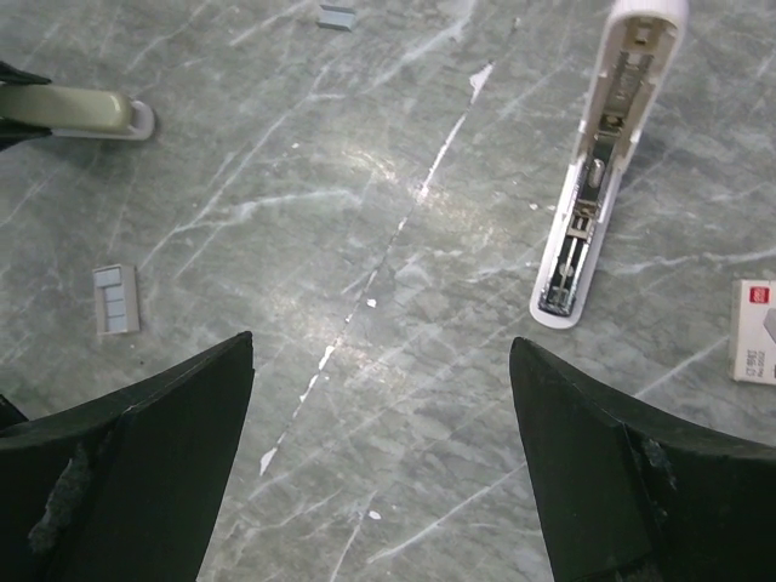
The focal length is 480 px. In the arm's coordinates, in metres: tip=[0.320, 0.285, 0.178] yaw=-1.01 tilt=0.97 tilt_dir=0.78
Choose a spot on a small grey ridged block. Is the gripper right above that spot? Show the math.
Small grey ridged block: pixel (114, 281)
Going straight down, the gripper lands at: (471, 332)
Gap right in the picture ≈ -0.279 m
Gap up in the picture ≈ 0.037 m
Picture right, in the arm's axes = (cos(yaw), sin(yaw)) = (cos(-1.01), sin(-1.01)) = (0.532, -0.847)
Picture up, in the arm's axes = (-sin(yaw), cos(yaw)) = (0.847, 0.532)
Move = gap right * picture right + gap up * picture up = -0.279 * (0.532, -0.847) + 0.037 * (0.847, 0.532) = (-0.117, 0.256) m
Target = tip + move = (0.320, 0.285) + (-0.117, 0.256) = (0.203, 0.541) m
Distance to move = sqrt((-0.117)^2 + 0.256^2) = 0.281 m
Lined up (within 0.02 m)? 0.281 >= 0.02, so no
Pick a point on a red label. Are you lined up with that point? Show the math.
Red label: pixel (758, 294)
Going straight down, the gripper lands at: (471, 332)
Gap right in the picture ≈ 0.153 m
Gap up in the picture ≈ 0.021 m
Picture right, in the arm's axes = (cos(yaw), sin(yaw)) = (cos(-1.01), sin(-1.01)) = (0.532, -0.847)
Picture up, in the arm's axes = (-sin(yaw), cos(yaw)) = (0.847, 0.532)
Move = gap right * picture right + gap up * picture up = 0.153 * (0.532, -0.847) + 0.021 * (0.847, 0.532) = (0.099, -0.118) m
Target = tip + move = (0.320, 0.285) + (0.099, -0.118) = (0.419, 0.167) m
Distance to move = sqrt(0.099^2 + (-0.118)^2) = 0.154 m
Lined up (within 0.02 m)? 0.154 >= 0.02, so no
